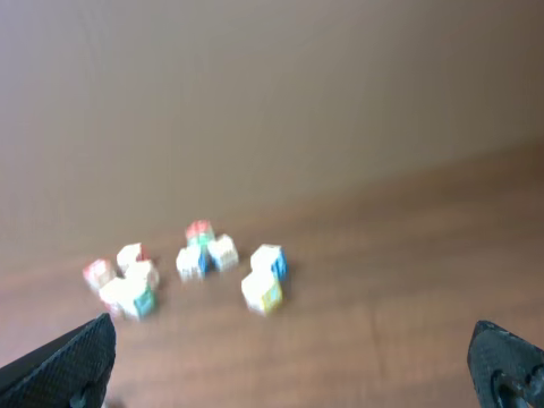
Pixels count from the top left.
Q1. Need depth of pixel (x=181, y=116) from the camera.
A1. 57.6 cm

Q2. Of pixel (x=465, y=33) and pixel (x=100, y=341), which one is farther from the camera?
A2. Pixel (x=465, y=33)

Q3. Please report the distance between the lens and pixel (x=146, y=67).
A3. 54.5 cm

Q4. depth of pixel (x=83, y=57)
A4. 54.0 cm

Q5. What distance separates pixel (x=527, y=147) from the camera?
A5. 56.6 cm

